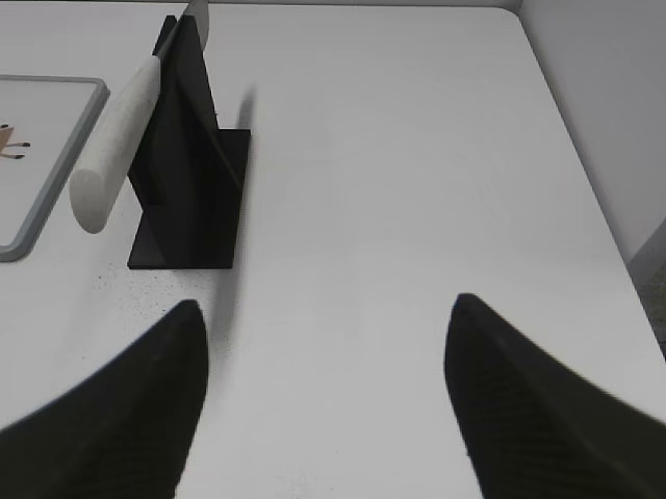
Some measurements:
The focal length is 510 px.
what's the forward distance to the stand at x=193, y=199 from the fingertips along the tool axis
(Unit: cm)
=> 26 centimeters
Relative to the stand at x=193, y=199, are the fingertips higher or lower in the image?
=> Lower
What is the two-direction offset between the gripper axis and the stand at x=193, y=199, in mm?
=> 98 millimeters to the left and 65 millimeters down
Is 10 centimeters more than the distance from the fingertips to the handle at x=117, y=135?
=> No
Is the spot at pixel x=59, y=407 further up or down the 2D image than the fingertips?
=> Down
